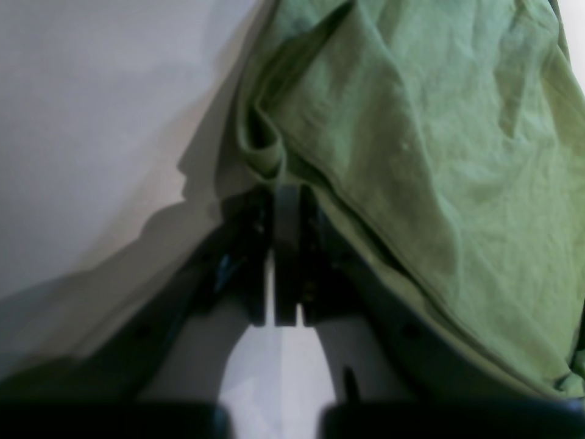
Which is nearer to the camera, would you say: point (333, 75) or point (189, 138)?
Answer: point (189, 138)
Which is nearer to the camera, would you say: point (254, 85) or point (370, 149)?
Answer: point (254, 85)
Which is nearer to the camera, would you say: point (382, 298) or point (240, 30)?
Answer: point (382, 298)
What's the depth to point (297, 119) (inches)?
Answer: 5.0 in
